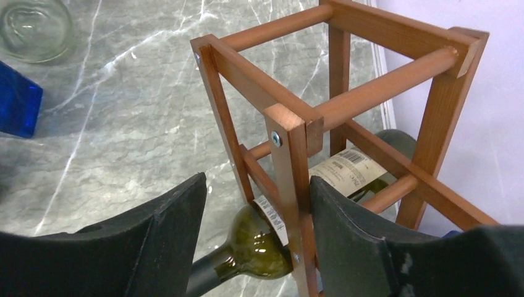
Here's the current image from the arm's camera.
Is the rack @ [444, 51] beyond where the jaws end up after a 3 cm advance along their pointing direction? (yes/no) Yes.
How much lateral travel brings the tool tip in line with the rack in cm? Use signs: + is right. 10.1
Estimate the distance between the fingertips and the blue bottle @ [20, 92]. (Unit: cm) 26.8
